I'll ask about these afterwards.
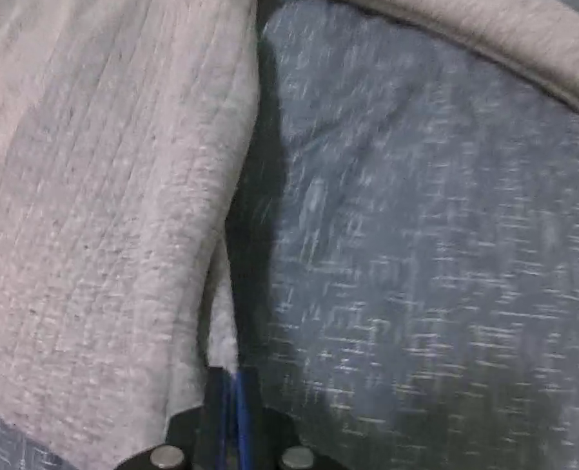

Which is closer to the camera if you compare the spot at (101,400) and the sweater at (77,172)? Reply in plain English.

The spot at (101,400).

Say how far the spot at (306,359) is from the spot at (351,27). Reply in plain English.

I get 25.2cm.

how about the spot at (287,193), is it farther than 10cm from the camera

Yes.

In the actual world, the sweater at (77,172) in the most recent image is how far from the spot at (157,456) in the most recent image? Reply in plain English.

Just about 23.2cm.

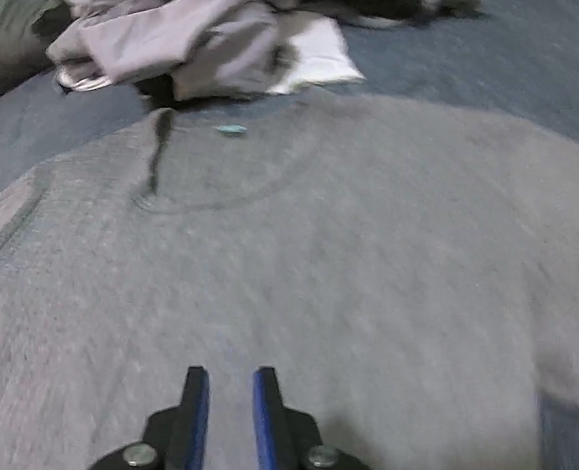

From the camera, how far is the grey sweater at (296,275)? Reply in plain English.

The grey sweater at (296,275) sits about 19.5cm away.

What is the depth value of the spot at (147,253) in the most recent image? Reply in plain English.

Roughly 24.1cm from the viewpoint.

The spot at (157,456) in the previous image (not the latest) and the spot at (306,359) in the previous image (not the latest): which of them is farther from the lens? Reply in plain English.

Looks like the spot at (306,359) in the previous image (not the latest).

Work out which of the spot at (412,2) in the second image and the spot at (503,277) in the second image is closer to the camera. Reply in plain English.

The spot at (503,277) in the second image is in front.

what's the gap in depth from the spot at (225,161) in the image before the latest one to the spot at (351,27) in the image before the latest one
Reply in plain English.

Depth difference is 7.5cm.

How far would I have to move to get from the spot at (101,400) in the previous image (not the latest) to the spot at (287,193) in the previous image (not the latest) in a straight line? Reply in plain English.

Around 15.9cm, point to point.

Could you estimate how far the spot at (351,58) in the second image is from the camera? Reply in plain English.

About 38.1cm.

